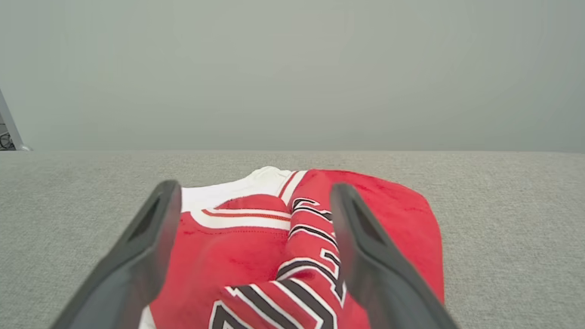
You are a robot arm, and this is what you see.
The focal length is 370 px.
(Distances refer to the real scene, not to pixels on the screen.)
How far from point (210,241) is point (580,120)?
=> Roughly 678 mm.
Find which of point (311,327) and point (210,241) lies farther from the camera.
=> Point (210,241).
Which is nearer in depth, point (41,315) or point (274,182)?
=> Point (41,315).
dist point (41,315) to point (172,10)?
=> Roughly 523 mm.
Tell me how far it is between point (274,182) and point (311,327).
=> Roughly 193 mm.
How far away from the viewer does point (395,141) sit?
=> Roughly 698 mm.
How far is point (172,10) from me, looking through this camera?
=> Roughly 608 mm.
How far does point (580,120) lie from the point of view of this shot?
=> Roughly 656 mm.
